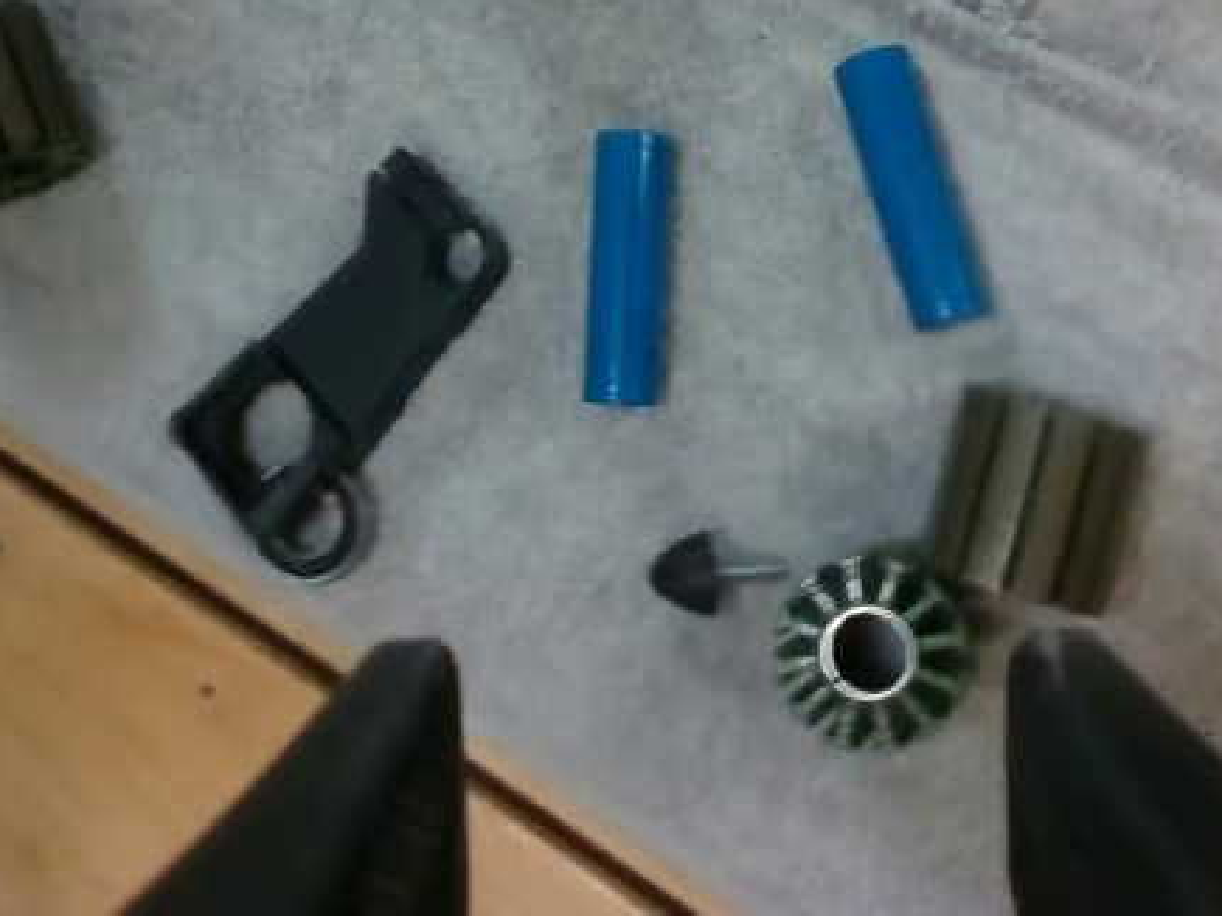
If a person looks straight into the lens, is the blue cylinder located at (931, 243) on their right side relative to the black bracket?
[1] yes [2] no
2
Between the claim that the black bracket is further left than the blue cylinder located at (931, 243) and the claim that the blue cylinder located at (931, 243) is further left than the black bracket, which is correct, the first claim or the second claim?
[1] the first claim [2] the second claim
1
